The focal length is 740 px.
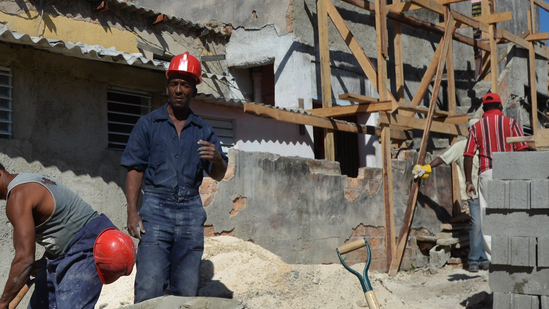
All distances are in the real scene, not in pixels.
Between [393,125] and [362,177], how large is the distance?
1.09 metres

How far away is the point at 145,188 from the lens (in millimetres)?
5239

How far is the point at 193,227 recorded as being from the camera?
16.7ft

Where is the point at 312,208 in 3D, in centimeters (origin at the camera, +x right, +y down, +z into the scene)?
(51, 74, 1011)

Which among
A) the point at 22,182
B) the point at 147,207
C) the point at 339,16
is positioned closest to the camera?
the point at 22,182

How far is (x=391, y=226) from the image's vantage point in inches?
434

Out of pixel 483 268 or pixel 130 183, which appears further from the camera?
pixel 483 268

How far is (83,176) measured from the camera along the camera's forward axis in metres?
7.96

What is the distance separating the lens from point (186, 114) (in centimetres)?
540

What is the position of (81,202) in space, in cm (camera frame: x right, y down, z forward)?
(-118, 29, 443)

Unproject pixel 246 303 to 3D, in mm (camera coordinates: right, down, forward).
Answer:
(-164, 854, 4194)

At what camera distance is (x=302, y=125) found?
496 inches

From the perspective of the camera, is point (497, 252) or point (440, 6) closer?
point (497, 252)

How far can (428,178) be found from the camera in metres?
12.2

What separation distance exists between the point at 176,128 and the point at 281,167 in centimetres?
437

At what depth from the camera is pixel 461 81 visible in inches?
646

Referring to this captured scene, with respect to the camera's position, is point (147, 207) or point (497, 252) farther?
point (497, 252)

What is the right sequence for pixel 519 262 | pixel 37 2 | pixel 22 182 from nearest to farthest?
pixel 22 182
pixel 519 262
pixel 37 2

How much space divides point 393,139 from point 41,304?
8.54 metres

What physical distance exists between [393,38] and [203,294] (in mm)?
8559

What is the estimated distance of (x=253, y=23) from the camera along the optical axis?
497 inches

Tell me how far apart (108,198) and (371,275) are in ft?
12.4

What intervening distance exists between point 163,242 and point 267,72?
829 cm
